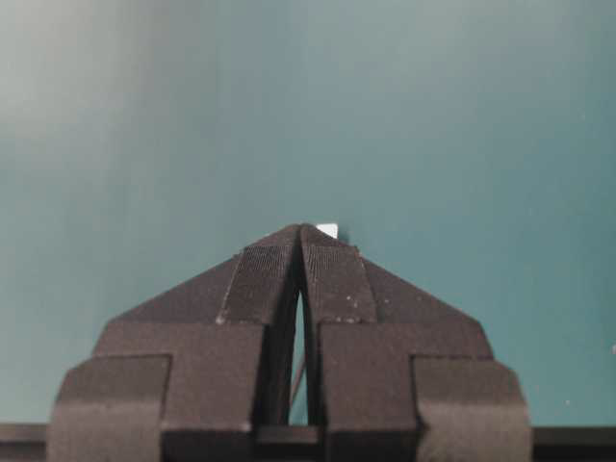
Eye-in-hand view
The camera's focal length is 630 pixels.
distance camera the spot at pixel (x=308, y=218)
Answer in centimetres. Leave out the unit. 35
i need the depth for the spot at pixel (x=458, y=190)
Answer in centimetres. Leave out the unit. 34
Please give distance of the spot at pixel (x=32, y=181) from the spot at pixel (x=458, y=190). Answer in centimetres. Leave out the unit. 25
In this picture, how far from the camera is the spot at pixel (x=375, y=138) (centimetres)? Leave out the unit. 36
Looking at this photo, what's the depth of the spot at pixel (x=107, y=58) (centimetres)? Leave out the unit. 40
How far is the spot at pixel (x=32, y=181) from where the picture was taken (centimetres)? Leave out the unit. 37
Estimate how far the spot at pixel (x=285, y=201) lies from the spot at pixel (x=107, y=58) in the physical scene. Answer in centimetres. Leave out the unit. 16
